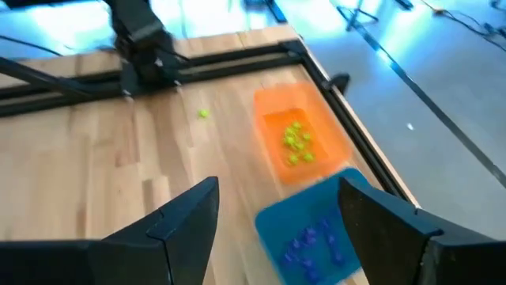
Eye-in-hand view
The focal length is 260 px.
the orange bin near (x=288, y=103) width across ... 14.5 cm
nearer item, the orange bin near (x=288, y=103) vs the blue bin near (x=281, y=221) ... the blue bin
